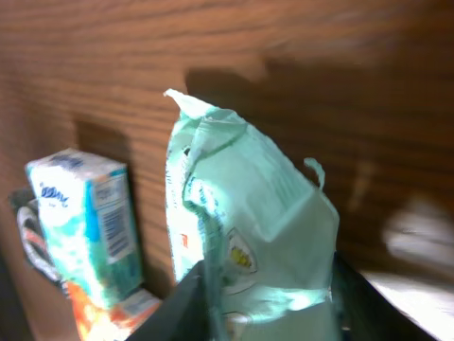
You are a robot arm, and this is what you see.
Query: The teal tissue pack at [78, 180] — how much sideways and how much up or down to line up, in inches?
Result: 3.2 inches left; 0.4 inches up.
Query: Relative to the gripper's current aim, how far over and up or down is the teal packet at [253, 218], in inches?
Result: 0.1 inches left; 1.1 inches up.
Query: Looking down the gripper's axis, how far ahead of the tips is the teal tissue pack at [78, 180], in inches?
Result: 2.0 inches.
